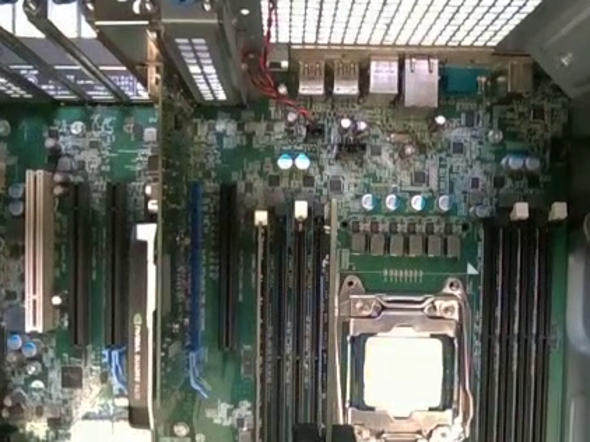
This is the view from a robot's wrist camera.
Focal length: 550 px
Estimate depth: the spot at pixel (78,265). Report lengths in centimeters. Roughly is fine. 29 centimeters
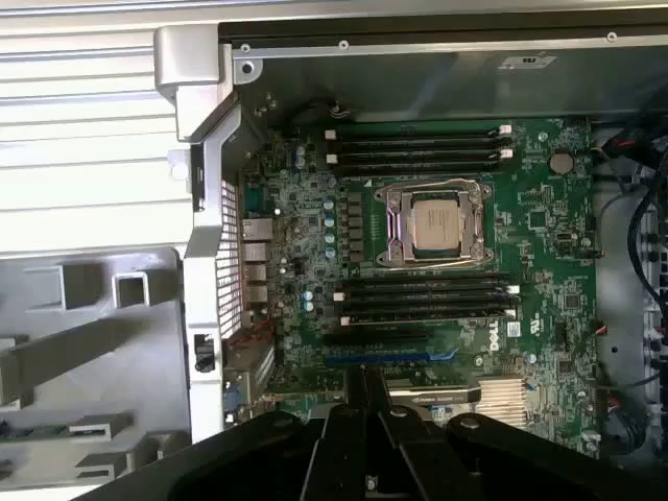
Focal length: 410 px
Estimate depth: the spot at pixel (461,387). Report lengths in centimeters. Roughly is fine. 29 centimeters
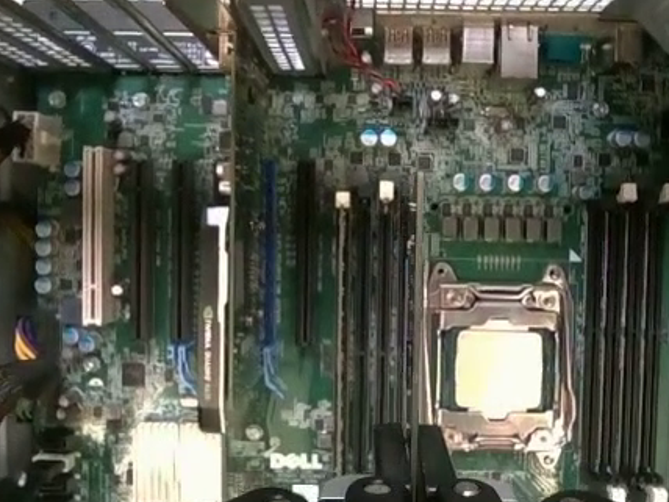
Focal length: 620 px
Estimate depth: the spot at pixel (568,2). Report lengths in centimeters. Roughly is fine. 25 centimeters
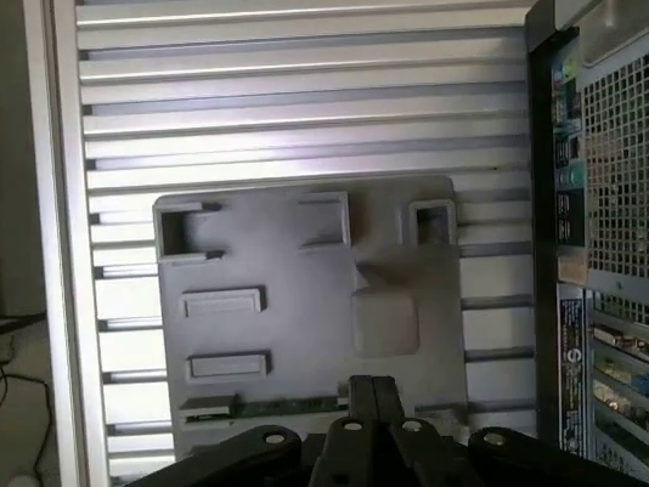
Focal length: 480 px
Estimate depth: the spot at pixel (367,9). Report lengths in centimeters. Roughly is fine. 35 centimeters
